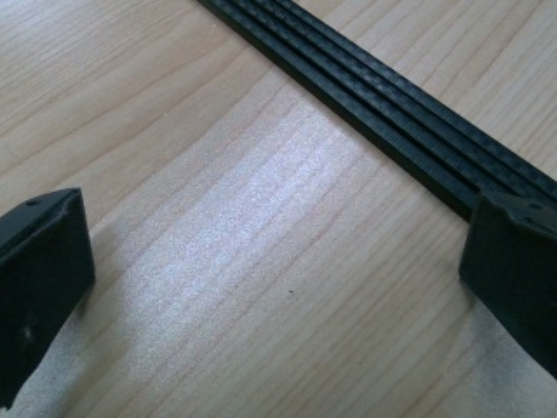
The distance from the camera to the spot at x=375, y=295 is 9.5 centimeters.
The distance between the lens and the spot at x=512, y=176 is 10.7 centimeters.
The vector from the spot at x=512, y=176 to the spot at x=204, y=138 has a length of 8.6 centimeters.
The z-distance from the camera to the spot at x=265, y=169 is 10.5 centimeters.
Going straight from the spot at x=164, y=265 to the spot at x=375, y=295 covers 5.3 centimeters.
